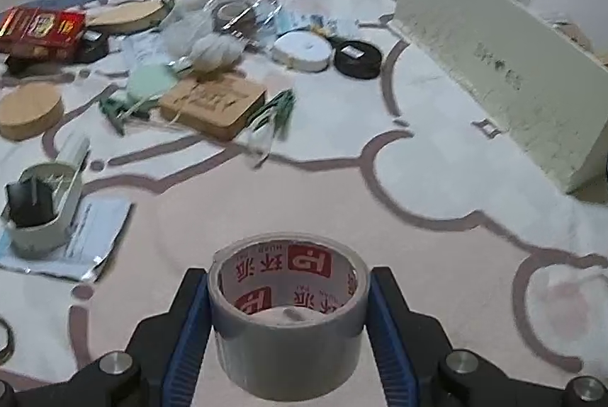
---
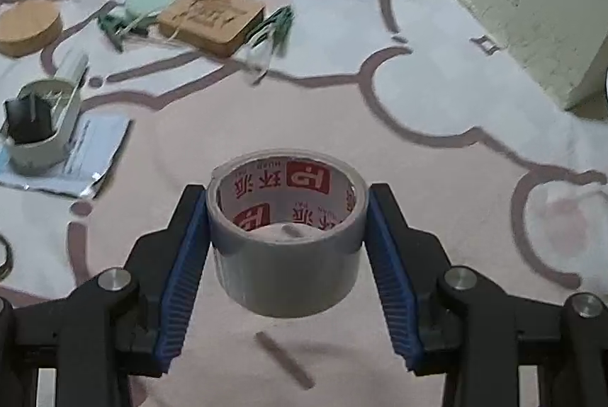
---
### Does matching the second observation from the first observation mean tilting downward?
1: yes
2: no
1: yes

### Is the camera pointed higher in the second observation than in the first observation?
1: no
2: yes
1: no

